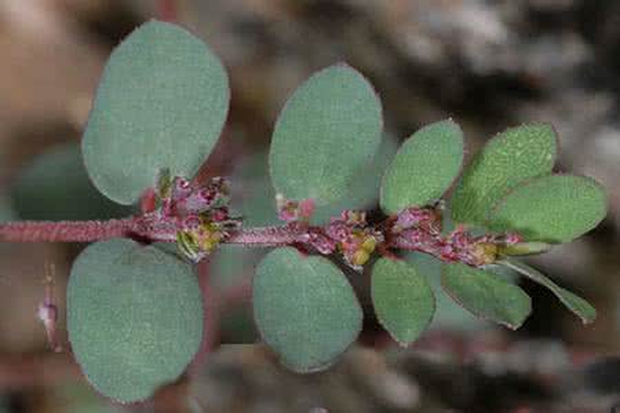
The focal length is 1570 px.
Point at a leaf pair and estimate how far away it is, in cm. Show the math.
Position in the image: (126, 163)
Edges: (120, 399), (164, 25)
Apparent size = √((164 − 120)² + (399 − 25)²) = 377 px
Actual size ≈ 1.5 cm
Depth = focal length × actual size ÷ apparent size = 1570 × 1.5 ÷ 377 = 6.2 cm
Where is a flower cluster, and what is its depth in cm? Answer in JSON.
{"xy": [449, 244], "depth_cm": 5.9}
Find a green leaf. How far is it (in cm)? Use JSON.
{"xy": [155, 110], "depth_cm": 6.1}
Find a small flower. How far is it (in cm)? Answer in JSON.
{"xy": [294, 209], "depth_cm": 6.1}
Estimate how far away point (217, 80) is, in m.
0.061
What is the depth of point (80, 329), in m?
0.057
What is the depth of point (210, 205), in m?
0.059
